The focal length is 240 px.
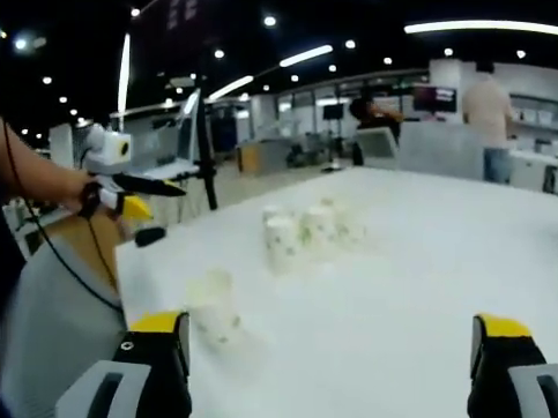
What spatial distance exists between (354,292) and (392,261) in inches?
4.25

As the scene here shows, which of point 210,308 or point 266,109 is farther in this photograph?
point 266,109

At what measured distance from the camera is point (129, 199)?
280 millimetres

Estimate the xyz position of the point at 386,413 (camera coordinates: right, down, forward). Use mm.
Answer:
(83, 184, 144)

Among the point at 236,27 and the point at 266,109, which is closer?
the point at 236,27

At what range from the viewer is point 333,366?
21.3cm

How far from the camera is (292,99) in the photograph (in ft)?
17.91

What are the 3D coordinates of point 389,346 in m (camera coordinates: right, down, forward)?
(0.115, 0.155, 0.220)

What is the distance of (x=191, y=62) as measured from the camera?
4.10m

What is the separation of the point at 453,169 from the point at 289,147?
4.98m

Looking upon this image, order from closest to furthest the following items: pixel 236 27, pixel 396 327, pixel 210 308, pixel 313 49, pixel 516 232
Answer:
1. pixel 210 308
2. pixel 396 327
3. pixel 516 232
4. pixel 236 27
5. pixel 313 49

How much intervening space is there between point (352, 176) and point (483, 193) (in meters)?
0.58

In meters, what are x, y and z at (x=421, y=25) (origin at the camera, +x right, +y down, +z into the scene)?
(1.839, -2.649, 2.307)

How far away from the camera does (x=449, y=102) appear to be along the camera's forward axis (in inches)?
88.57

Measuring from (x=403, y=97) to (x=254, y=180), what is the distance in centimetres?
388.4

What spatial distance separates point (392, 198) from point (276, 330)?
593 mm

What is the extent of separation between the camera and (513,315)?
183mm

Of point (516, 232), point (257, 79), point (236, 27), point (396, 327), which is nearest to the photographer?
point (396, 327)

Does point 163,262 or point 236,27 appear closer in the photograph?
point 163,262

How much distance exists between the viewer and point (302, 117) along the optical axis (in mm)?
5569

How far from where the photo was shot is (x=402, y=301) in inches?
11.22

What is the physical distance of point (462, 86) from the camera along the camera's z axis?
342.7cm

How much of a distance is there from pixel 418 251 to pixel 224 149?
6015 mm
